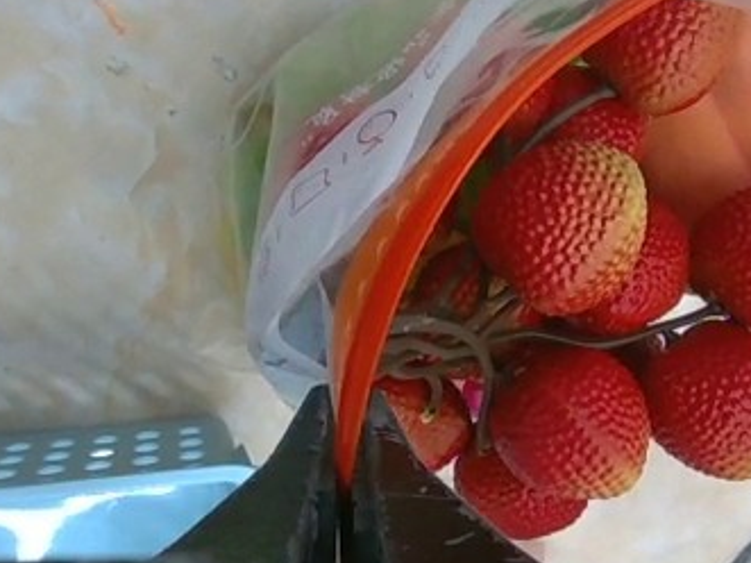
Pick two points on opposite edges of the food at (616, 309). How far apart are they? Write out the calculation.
True size ~ 13.2 cm
Edge pixels: (533, 537), (726, 11)
Apparent size = sqrt((726 - 533)**2 + (537 - 11)**2) = 560 px
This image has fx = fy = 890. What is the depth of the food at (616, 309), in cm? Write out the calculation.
Distance = focal length * true size / apparent size = 890 * 13.2 / 560 = 21.0 cm
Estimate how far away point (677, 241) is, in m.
0.21
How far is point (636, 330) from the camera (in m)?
0.21
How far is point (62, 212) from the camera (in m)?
0.32
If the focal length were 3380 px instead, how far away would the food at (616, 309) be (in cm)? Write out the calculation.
Distance = focal length * true size / apparent size = 3380 * 13.2 / 560 = 79.7 cm
